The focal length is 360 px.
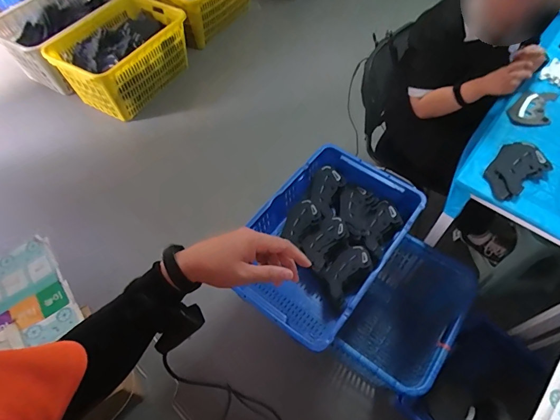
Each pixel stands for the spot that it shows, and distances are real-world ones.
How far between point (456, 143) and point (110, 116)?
215.8 cm

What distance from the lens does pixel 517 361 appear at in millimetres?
1250

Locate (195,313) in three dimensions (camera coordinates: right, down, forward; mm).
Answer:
(-108, 132, 464)

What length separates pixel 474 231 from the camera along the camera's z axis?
1.558 meters

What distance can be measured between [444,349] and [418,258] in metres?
0.383

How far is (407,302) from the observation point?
1577 millimetres

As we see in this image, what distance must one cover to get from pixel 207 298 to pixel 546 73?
1620 millimetres

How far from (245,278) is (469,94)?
1.067 metres

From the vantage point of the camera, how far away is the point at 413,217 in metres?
1.247

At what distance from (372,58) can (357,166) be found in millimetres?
441

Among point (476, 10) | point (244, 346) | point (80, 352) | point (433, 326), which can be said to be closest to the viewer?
point (80, 352)

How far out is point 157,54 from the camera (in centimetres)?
230.0

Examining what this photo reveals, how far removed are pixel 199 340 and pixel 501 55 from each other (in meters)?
1.652

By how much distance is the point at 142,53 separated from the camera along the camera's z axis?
7.186 ft

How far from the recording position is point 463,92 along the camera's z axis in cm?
117.1

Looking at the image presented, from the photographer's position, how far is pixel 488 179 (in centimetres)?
105.9

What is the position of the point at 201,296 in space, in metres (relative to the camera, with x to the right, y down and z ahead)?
(-0.352, 0.389, 1.630)

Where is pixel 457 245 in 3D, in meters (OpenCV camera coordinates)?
(0.884, 0.177, 1.809)

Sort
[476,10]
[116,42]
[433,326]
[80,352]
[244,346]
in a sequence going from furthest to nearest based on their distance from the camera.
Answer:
[116,42], [244,346], [433,326], [476,10], [80,352]

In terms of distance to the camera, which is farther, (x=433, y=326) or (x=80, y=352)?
(x=433, y=326)

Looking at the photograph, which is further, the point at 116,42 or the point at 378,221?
the point at 116,42

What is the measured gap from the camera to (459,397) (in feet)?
4.330

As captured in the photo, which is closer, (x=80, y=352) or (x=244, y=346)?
(x=80, y=352)
